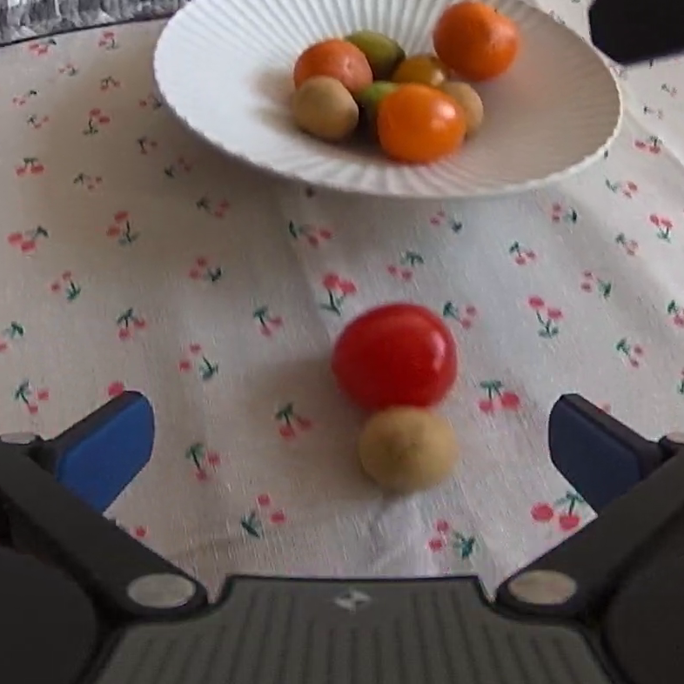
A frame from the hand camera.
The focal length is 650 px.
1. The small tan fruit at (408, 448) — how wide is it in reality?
2.7 cm
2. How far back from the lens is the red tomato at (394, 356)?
18.6 cm
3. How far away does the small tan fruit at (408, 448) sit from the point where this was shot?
17.0 cm
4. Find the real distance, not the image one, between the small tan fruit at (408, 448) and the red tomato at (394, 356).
2.8 cm
